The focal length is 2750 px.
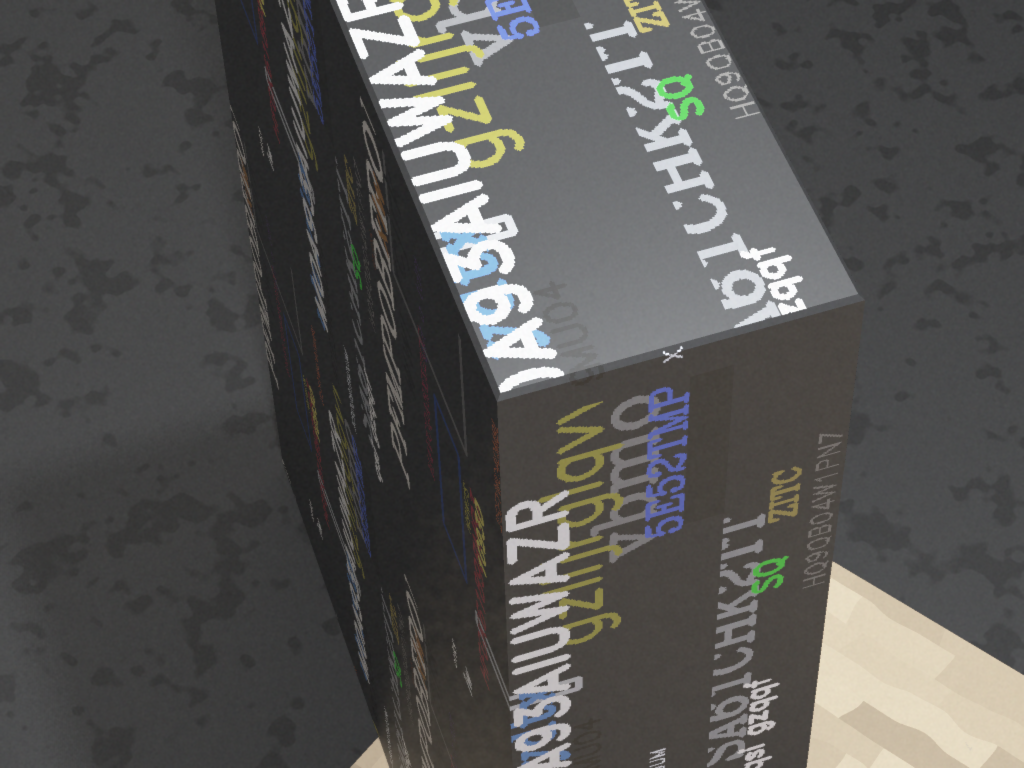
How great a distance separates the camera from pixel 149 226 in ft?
2.52

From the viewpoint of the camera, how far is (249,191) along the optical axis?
0.62 metres

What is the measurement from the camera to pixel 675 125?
412mm

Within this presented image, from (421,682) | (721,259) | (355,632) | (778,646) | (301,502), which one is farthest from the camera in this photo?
(301,502)

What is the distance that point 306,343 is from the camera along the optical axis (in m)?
0.59

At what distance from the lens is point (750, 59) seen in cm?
80.2

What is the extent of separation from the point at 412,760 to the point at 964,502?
177 millimetres

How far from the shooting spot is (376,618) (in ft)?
1.97

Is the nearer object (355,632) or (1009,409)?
(355,632)

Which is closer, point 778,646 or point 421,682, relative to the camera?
point 778,646

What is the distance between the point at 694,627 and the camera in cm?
44.5

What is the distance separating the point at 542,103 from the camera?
0.41m

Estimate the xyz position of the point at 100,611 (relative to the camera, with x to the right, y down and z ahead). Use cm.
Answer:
(-10.3, 5.7, 68.9)

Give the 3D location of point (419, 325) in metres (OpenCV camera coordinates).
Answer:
(-0.014, -0.009, 0.430)

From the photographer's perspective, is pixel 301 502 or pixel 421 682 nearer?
pixel 421 682

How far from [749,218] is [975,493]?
321 mm

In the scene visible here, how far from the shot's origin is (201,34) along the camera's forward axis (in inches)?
32.03

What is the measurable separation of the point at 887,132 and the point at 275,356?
21.5cm

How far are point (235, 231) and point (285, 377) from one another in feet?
0.41

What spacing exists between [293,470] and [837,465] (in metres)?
0.29

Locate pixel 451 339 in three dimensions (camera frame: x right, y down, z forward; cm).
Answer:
(-0.9, -0.7, 40.4)

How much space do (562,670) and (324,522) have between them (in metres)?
0.22

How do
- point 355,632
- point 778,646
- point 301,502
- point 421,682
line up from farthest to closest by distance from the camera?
1. point 301,502
2. point 355,632
3. point 421,682
4. point 778,646
